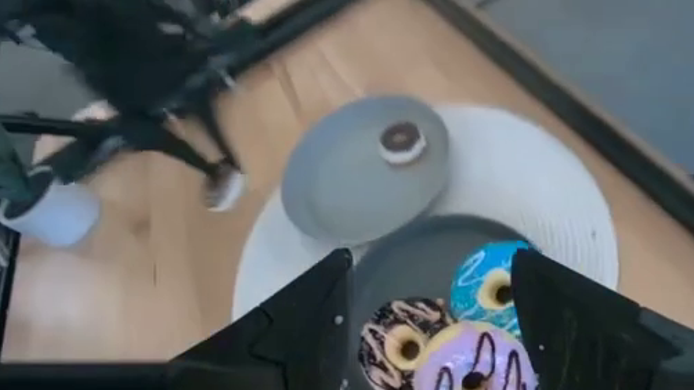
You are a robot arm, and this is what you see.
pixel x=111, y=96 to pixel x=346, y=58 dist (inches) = 14.3
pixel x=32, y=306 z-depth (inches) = 23.7
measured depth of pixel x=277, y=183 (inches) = 21.6
